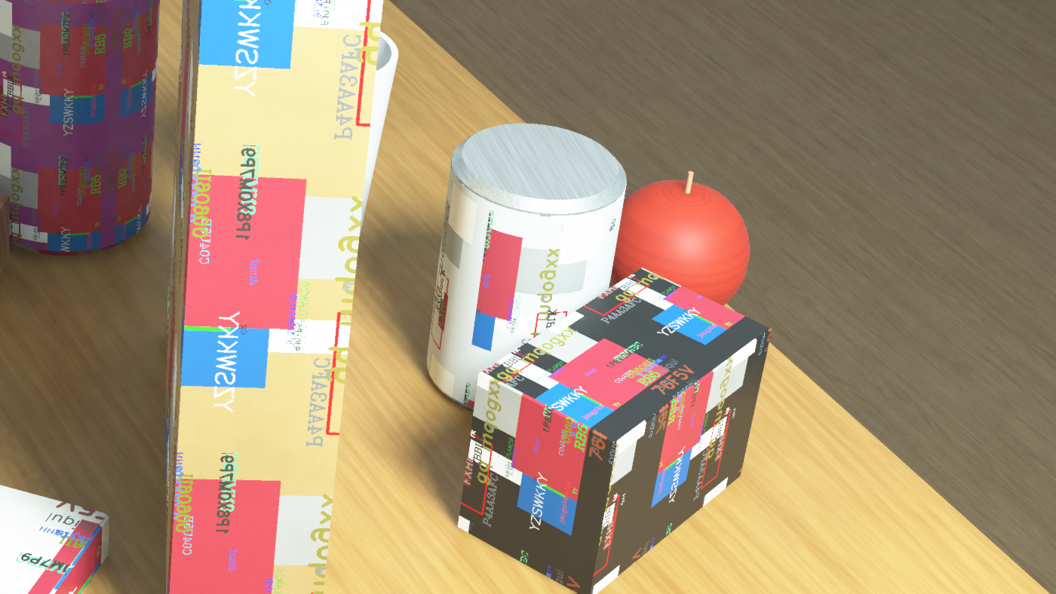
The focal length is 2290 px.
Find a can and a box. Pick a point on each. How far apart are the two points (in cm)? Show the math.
Can: at (519, 245), depth ≈ 93.6 cm
Box: at (611, 430), depth ≈ 85.6 cm
Difference across the image ≈ 7.9 cm
Depth difference = 93.6 − 85.6 = 8.0 cm
Total distance = √(difference across the image² + depth difference²) = √(7.9² + 8.0²) = 11.2 cm
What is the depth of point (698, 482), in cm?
93.4
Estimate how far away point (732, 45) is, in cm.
315.6
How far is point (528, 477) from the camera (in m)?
0.883
